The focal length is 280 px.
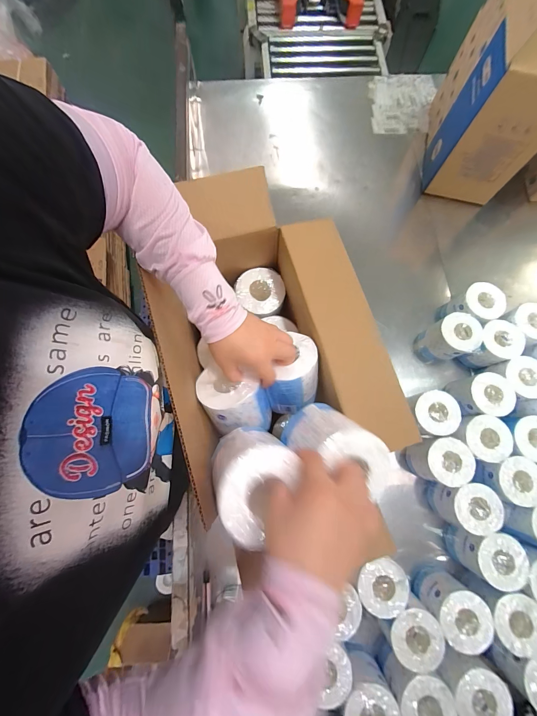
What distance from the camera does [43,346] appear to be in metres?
0.19

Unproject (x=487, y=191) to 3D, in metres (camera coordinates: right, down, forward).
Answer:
(0.671, -0.510, 0.871)

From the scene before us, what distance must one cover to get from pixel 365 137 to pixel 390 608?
136.4 cm

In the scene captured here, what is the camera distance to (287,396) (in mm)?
455

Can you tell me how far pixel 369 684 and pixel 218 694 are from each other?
21.25 inches

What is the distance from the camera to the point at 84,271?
240 millimetres

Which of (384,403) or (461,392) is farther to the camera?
(461,392)

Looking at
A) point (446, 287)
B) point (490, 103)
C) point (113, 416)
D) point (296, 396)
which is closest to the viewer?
point (113, 416)

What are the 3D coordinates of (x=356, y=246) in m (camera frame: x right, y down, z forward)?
(0.317, -0.404, 1.027)

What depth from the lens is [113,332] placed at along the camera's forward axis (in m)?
0.23

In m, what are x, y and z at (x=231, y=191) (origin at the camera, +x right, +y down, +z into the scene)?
(-0.062, -0.278, 0.474)

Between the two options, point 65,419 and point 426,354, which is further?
point 426,354

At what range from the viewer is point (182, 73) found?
85.5cm

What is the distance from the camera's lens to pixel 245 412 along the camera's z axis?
0.42m

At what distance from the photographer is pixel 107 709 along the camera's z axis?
8.45 inches

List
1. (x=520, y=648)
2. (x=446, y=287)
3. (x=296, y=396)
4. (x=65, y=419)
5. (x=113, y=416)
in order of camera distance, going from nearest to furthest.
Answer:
(x=65, y=419)
(x=113, y=416)
(x=296, y=396)
(x=520, y=648)
(x=446, y=287)

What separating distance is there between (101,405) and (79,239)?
0.443ft

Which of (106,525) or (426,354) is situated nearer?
(106,525)

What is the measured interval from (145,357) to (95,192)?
0.481ft

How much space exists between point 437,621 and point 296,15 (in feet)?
8.39

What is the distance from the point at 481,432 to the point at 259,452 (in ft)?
1.93

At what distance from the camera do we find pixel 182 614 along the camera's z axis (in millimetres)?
496

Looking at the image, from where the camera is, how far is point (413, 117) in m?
1.04
